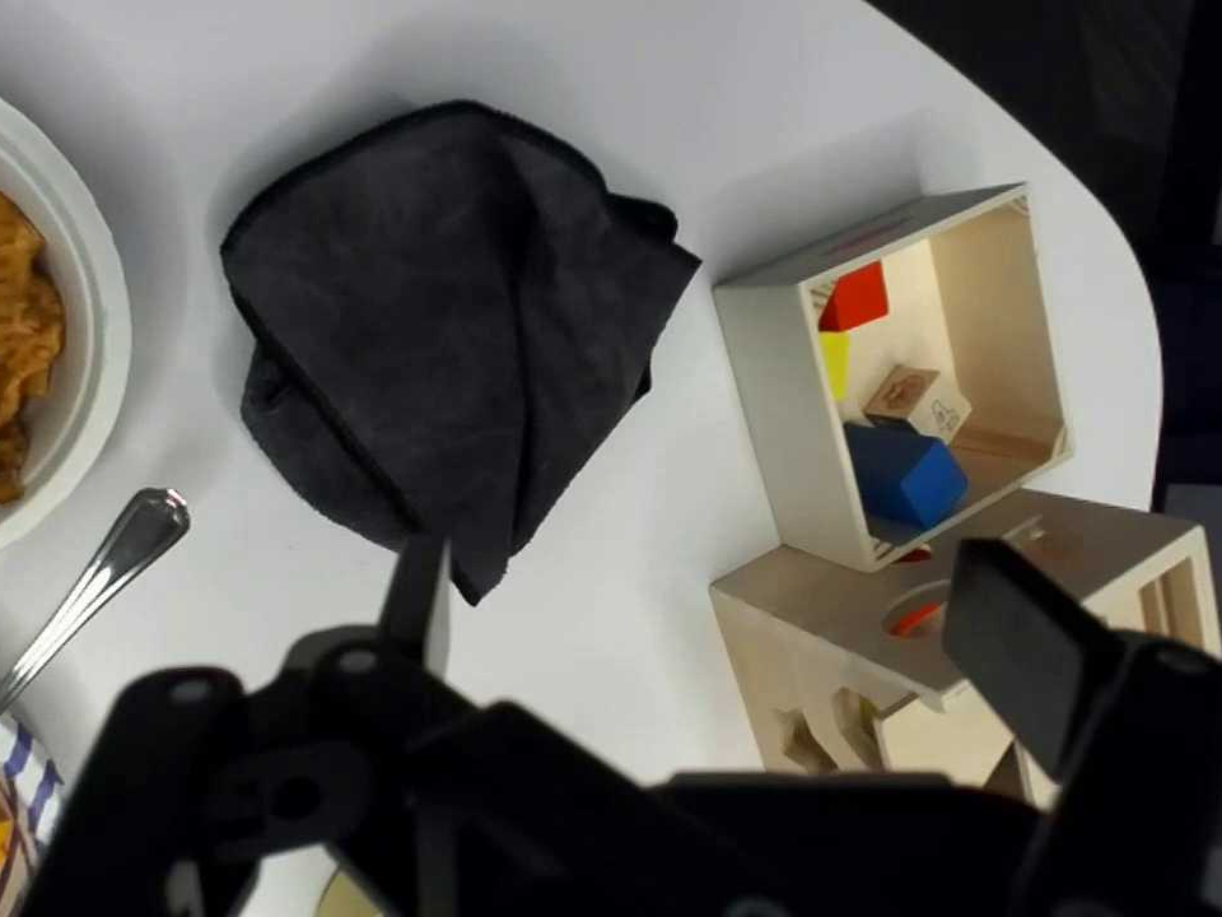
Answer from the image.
<question>Between the plain wooden block near <917, 405> and the image centre, which has the larger pixel x-coordinate, the centre or the object? Format: JSON</question>
<answer>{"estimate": "the object"}</answer>
<question>If this photo were printed and then turned round through a half circle, which side would the plain wooden block near <917, 405> be on, right or left? Format: JSON</question>
<answer>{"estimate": "left"}</answer>
<question>Is the horizontal gap from the blue block near <905, 469> to the right edge bigger than half the image width? Format: JSON</question>
<answer>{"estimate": "no"}</answer>
